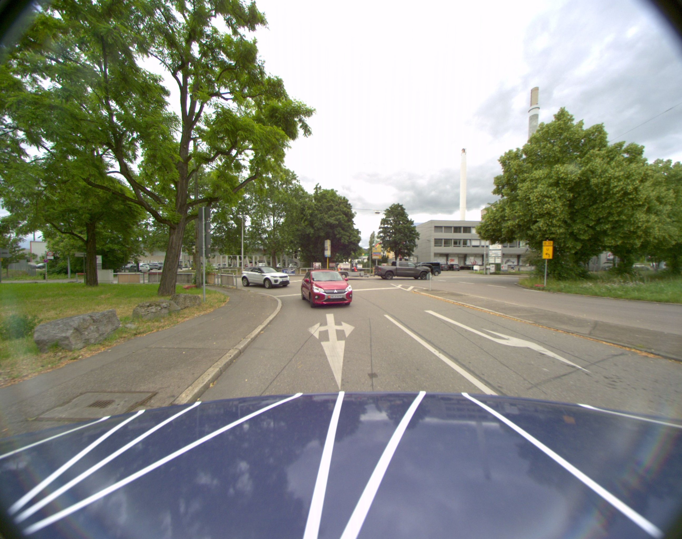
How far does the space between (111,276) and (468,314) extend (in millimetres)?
24019

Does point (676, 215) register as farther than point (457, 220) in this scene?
No

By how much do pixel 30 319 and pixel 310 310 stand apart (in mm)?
8034

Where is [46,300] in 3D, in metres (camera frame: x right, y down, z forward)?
(-12.69, 1.22, 10.27)

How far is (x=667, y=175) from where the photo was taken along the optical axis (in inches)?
981

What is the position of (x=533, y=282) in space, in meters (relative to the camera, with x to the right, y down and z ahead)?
(15.34, 0.84, 19.20)

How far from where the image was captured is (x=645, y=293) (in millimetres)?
12105

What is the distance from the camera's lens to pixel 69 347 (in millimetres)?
3921

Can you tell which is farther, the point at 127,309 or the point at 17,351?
the point at 127,309

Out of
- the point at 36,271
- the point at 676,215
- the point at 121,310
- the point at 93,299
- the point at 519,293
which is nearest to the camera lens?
the point at 121,310

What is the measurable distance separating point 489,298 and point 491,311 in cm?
473

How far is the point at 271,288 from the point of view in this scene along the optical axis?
1763cm

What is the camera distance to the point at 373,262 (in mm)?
39216

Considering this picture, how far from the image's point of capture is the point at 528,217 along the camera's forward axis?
18.6 metres

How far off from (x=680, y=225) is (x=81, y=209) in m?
48.8

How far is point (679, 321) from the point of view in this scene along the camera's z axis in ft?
24.6

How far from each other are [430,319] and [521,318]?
9.27 feet

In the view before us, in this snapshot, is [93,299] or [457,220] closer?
[93,299]

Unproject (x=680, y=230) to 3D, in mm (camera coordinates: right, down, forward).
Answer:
(33641, -4164, 23804)

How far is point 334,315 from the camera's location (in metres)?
8.64

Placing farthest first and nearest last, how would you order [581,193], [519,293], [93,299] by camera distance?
1. [581,193]
2. [519,293]
3. [93,299]

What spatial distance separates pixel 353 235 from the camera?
3811 centimetres

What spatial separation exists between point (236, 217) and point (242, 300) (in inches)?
1167
